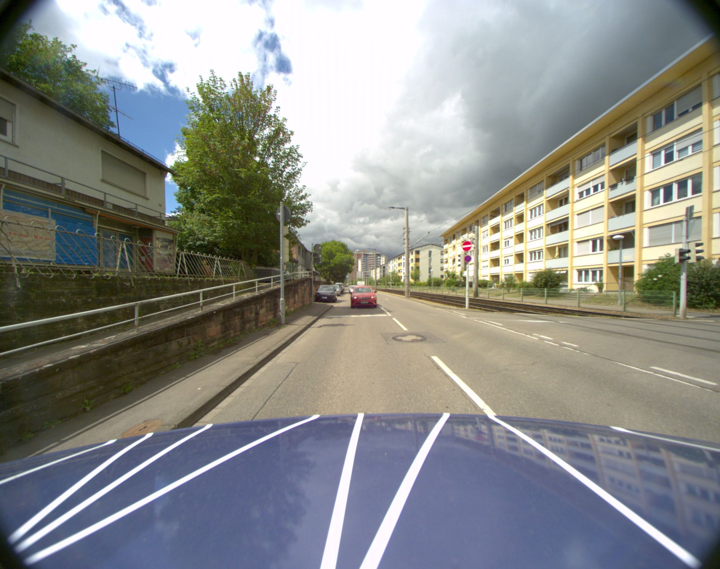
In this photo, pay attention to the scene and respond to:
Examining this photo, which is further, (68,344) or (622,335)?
(622,335)

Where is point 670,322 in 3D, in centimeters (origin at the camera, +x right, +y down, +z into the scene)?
(1163, 134, 951)

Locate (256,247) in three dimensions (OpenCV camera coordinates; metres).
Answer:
(-5.07, -1.91, 12.20)

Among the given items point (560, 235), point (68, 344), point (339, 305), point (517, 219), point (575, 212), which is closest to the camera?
point (68, 344)

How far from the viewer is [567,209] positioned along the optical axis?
989 inches

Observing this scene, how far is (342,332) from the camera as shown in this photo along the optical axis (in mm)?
8813

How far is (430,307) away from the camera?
1650cm

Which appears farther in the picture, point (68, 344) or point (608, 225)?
point (608, 225)

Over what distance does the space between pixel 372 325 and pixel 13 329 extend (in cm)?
858

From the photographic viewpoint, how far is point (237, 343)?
6603mm

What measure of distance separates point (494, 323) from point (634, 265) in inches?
683

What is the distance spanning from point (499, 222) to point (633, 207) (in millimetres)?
18812

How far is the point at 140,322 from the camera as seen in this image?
640 centimetres

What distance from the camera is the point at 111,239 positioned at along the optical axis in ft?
39.7

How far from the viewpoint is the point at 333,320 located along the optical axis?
11.7 meters

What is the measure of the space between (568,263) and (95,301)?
3279 centimetres

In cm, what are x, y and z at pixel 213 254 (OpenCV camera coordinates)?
(-1131, -249, 1930)

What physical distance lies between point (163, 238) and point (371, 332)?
1336 centimetres

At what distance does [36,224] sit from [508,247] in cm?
4292

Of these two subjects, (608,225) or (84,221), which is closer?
(84,221)

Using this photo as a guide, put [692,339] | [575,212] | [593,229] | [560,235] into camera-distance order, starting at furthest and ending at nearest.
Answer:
[560,235]
[575,212]
[593,229]
[692,339]

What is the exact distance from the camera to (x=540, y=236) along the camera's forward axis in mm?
30081

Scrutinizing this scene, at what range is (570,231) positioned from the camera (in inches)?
970
